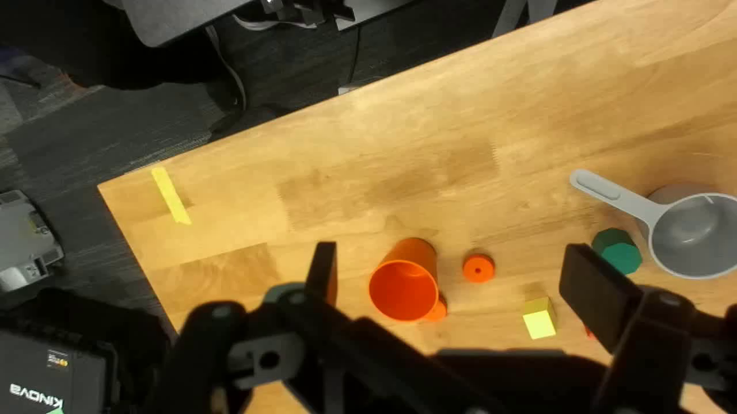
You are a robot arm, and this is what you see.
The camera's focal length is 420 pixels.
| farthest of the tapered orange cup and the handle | The tapered orange cup |
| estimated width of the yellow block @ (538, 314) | 0.036 m |
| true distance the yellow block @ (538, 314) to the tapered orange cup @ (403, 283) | 0.158 m |
